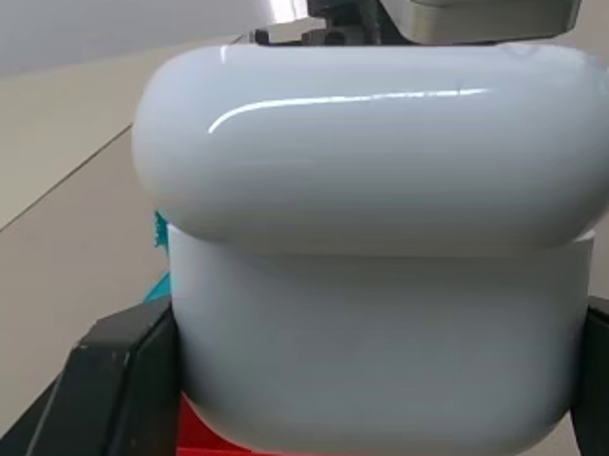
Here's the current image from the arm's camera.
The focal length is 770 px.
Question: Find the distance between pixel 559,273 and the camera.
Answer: 8 cm.

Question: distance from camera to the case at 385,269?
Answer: Maybe 8 cm.

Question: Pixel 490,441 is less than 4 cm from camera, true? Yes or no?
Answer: no

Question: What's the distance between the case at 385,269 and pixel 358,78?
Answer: My estimate is 2 cm.

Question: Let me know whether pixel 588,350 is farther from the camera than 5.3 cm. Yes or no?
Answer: yes

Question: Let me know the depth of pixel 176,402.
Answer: Close to 10 cm.

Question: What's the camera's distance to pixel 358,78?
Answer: That's 7 cm.

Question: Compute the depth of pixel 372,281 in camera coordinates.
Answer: It's about 9 cm away.

